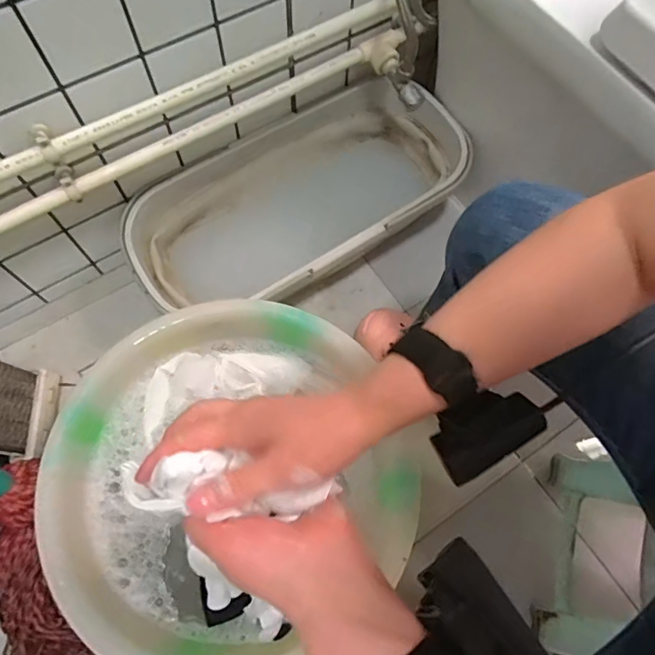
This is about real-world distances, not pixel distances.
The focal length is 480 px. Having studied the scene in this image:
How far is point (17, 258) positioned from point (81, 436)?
0.956 feet

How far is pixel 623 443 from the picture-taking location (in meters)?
0.406

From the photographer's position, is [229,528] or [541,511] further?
[541,511]

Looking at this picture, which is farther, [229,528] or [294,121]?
[294,121]

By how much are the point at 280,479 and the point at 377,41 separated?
65.8 cm

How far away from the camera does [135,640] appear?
0.511m

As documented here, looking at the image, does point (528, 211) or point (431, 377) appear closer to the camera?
point (431, 377)

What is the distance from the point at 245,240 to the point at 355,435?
614 millimetres

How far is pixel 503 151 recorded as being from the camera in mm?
709

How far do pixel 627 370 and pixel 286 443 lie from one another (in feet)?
0.864

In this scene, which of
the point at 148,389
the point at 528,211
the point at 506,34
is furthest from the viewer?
the point at 148,389

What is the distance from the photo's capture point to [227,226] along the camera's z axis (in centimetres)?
81.4

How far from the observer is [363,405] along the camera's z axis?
0.938 ft

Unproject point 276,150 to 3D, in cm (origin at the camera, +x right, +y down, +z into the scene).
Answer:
(-8.5, -29.9, 81.0)

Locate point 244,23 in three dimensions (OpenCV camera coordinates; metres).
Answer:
(-0.101, -0.369, 0.582)

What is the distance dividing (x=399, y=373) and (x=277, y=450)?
0.085 m

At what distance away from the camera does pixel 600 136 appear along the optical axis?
0.538 m

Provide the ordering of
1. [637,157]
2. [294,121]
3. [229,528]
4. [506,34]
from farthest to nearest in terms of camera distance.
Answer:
[294,121] > [506,34] > [637,157] > [229,528]

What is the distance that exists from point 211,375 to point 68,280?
317 millimetres

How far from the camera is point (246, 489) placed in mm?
262

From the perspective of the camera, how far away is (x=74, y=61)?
0.610 metres

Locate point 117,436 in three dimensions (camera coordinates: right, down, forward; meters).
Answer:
(-0.274, 0.143, 0.630)

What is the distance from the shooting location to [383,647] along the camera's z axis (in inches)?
9.35
